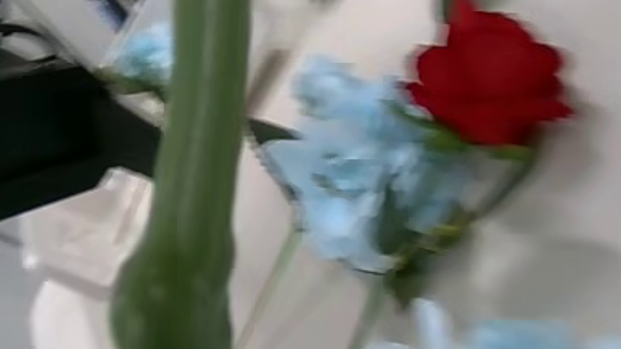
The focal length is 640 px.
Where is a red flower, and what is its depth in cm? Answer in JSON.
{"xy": [485, 79], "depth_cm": 32.2}
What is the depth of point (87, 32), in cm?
222.3
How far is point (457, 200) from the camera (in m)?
0.371
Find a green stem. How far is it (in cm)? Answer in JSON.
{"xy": [378, 293], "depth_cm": 39.5}
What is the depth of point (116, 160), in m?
0.313
